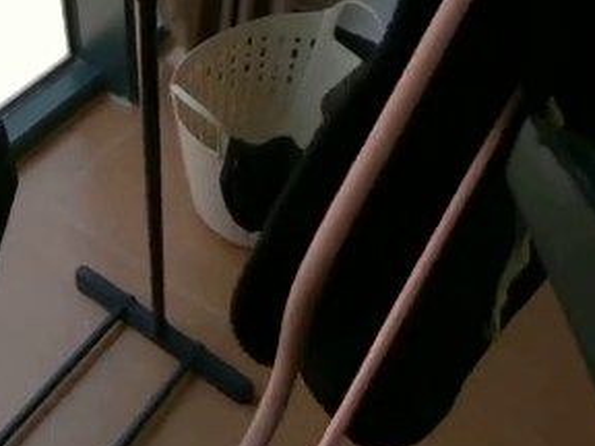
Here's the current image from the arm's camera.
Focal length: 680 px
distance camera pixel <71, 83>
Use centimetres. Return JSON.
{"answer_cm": 161.1}
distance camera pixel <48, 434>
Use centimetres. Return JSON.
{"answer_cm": 114.6}
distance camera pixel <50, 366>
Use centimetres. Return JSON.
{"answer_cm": 122.0}
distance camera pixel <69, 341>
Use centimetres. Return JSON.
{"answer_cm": 125.3}
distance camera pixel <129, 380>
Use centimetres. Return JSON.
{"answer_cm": 122.5}
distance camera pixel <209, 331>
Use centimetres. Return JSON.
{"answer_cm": 130.9}
